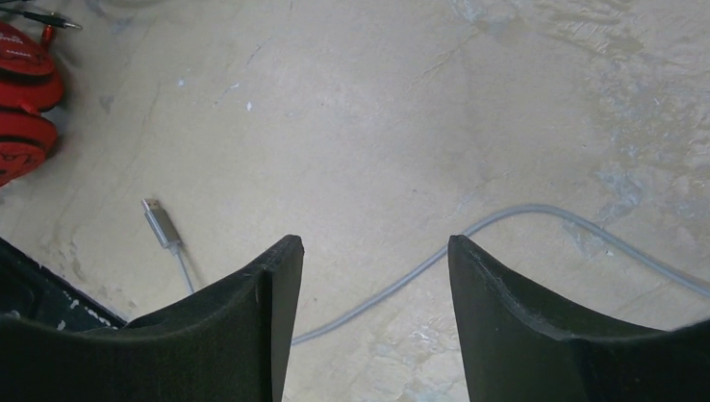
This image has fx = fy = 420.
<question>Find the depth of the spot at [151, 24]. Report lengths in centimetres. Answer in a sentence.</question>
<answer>The camera sees the spot at [151, 24] at a depth of 37.4 centimetres.</answer>
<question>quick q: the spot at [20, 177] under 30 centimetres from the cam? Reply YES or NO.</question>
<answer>NO</answer>
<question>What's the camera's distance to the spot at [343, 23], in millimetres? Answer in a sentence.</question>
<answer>The camera is separated from the spot at [343, 23] by 315 millimetres.</answer>
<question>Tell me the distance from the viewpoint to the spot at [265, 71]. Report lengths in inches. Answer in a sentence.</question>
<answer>The camera is separated from the spot at [265, 71] by 13.4 inches.</answer>
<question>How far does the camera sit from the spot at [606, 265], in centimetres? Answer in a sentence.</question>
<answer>Measured from the camera, the spot at [606, 265] is 26.3 centimetres away.</answer>
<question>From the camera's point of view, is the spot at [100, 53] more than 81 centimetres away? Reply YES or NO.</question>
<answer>NO</answer>
